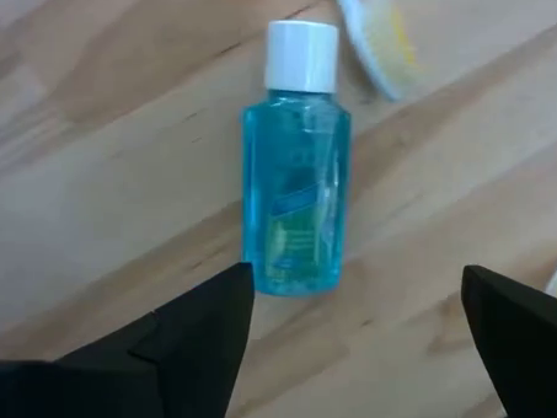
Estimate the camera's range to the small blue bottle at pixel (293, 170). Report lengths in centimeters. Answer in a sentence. Relative to the camera, the small blue bottle at pixel (293, 170) sits at a depth of 12.6cm.
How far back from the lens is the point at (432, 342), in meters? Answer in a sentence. Relative to the camera, the point at (432, 342) sits at a depth of 0.187m.
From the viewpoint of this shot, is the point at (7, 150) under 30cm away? yes
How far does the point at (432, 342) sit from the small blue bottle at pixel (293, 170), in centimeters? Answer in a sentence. The distance separating the small blue bottle at pixel (293, 170) and the point at (432, 342) is roughly 12.2cm.
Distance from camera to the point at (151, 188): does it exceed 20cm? no
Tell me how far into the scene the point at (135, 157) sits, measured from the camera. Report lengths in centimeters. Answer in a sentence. From the viewpoint of this photo, the point at (135, 157) is 14.0cm away.
